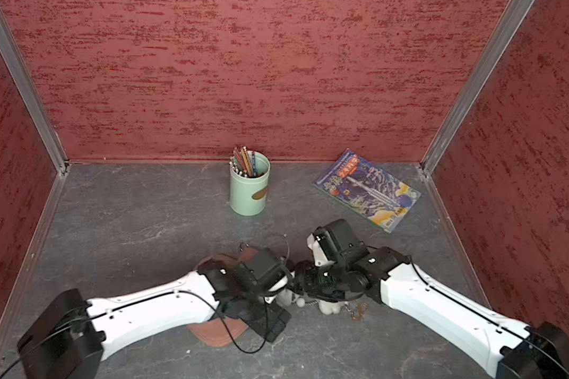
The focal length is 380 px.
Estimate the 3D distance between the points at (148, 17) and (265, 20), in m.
0.274
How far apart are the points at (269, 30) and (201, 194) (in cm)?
48.9
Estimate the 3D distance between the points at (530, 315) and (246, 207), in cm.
70.9
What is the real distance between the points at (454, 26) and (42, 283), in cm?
119.2
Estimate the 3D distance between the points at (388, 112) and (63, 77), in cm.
92.3
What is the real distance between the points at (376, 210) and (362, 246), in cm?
48.2
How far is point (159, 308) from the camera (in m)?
0.505
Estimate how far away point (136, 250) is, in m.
1.027
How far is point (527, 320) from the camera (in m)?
0.868
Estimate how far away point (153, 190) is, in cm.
116.7
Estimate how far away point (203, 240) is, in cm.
105.3
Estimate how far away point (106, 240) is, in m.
1.051
